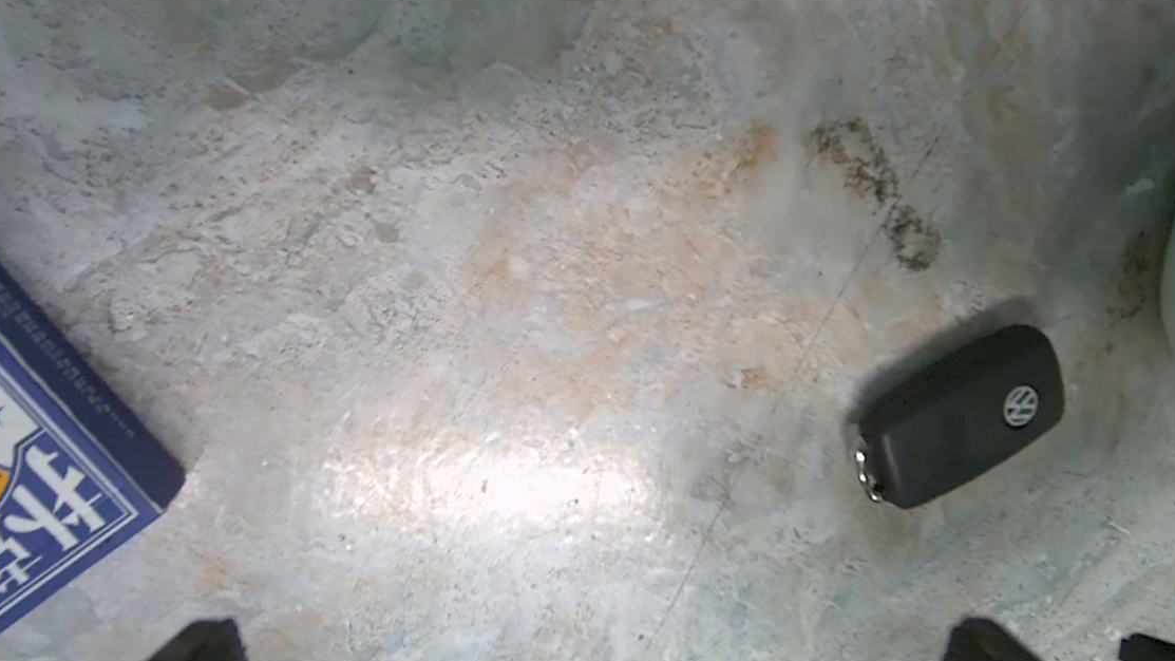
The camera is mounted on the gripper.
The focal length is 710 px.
To centre the black car key at (981, 402), which direction would be counterproductive to pan, left or right?
A: left
B: right
-> A
Which edge of the photo, left or right, is the black car key at (981, 402) farther from?
A: left
B: right
-> A
